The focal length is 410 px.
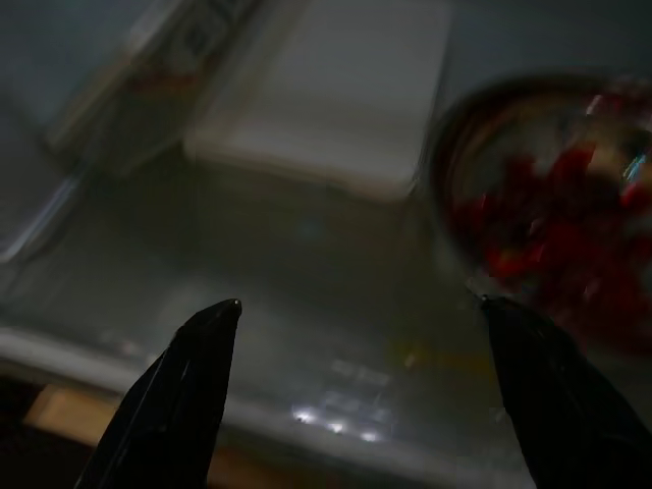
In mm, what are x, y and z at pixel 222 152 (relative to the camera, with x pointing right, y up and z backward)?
(-73, 62, -291)

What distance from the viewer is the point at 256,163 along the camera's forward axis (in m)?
0.288

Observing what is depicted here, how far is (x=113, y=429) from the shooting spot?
6.8cm

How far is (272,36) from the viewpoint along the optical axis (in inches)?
14.41

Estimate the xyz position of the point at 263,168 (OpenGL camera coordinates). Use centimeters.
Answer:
(-4.4, 5.0, -29.0)

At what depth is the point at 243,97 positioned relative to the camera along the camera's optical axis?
320 millimetres

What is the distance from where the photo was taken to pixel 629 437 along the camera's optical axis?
0.064 m

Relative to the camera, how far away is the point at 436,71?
31.9 centimetres

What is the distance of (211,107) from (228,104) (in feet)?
0.043

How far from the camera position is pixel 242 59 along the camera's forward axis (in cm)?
34.9

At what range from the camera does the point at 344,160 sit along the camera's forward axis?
0.883ft

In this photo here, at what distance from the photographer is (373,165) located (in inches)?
10.22

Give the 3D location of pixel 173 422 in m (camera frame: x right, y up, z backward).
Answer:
(-0.025, -0.030, -0.069)
